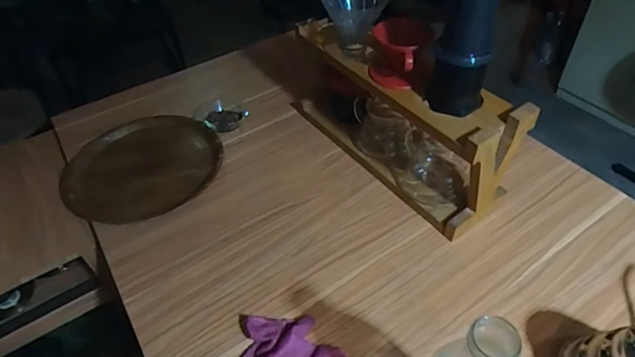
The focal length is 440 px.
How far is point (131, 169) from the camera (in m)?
0.843
